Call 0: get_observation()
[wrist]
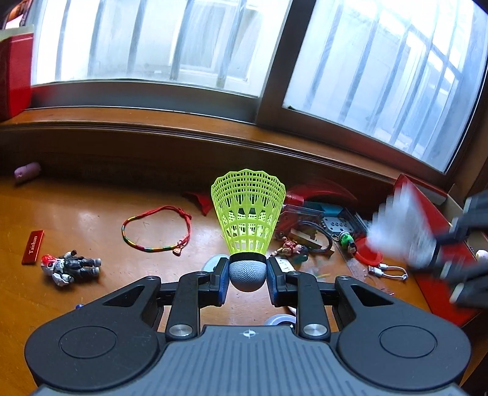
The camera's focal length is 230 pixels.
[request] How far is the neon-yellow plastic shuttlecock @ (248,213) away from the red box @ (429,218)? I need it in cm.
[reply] 37.1 centimeters.
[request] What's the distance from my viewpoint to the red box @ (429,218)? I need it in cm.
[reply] 32.1 centimeters.
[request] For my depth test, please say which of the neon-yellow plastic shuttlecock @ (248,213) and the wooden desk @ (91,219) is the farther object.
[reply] The wooden desk.
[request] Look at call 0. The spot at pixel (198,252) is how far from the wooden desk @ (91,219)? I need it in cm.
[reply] 15.8 centimeters.
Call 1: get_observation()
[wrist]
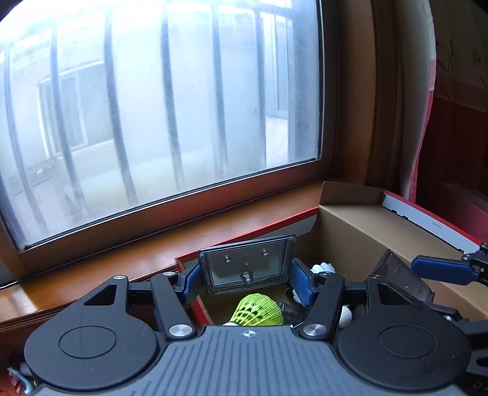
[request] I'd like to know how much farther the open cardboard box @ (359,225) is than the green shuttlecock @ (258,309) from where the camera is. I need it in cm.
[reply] 8.0 centimeters.
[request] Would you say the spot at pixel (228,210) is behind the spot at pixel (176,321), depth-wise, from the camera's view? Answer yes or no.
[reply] Yes.
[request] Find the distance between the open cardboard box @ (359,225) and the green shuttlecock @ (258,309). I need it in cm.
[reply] 19.7 centimeters.
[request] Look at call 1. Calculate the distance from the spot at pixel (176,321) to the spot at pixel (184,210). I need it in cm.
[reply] 32.4 centimeters.
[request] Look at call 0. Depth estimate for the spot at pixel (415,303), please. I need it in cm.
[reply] 27.9 centimeters.
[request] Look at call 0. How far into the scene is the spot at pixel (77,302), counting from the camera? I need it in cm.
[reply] 16.8 centimeters.
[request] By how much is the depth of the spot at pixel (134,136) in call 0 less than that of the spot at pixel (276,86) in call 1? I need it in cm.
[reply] 22.8 centimeters.
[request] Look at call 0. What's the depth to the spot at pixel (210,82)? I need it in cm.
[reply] 48.6 centimeters.
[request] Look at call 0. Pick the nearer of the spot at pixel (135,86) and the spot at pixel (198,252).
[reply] The spot at pixel (198,252).
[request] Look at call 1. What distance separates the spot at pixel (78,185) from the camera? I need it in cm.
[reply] 37.4 centimeters.
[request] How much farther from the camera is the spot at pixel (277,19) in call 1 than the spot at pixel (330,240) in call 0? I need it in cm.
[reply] 10.1 centimeters.
